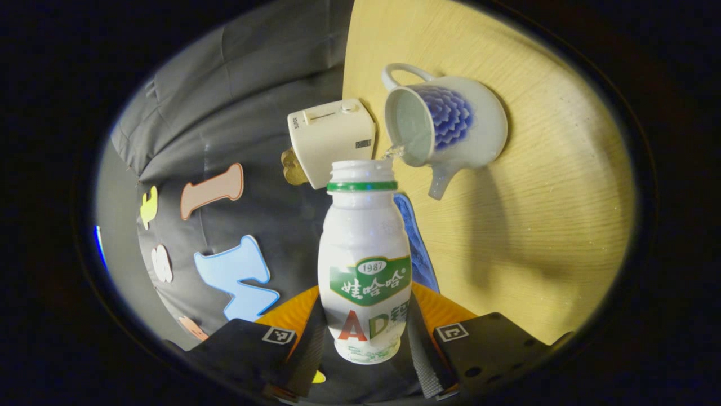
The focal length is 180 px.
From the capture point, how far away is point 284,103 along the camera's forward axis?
0.488 metres

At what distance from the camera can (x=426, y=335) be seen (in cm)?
6.3

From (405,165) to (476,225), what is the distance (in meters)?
0.162

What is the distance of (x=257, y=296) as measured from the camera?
40.6cm

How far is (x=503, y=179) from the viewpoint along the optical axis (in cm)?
12.6

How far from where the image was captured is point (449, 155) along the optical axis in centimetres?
11.2

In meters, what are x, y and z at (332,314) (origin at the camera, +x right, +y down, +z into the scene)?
(-0.020, 0.077, 0.094)

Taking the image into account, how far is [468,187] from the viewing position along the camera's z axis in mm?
177

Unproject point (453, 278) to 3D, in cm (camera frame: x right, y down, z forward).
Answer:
(14.5, 13.4, 25.1)

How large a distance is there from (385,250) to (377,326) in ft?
0.192

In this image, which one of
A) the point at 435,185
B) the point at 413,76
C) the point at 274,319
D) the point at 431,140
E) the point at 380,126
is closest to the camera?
the point at 274,319

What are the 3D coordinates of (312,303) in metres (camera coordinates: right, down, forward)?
(-0.034, 0.072, 0.100)

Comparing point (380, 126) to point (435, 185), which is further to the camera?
point (380, 126)

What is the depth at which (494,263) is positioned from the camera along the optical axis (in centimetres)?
16.2

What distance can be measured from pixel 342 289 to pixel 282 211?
448 millimetres

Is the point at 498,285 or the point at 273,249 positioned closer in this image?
the point at 498,285

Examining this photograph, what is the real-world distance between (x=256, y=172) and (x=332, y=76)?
455 millimetres

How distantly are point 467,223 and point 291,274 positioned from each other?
45.3 centimetres

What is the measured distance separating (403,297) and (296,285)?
1.463ft

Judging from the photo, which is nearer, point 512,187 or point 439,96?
point 439,96

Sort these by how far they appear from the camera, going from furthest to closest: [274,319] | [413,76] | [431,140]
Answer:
[413,76], [431,140], [274,319]

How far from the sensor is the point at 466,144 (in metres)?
0.105

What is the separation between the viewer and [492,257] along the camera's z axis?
0.163 meters
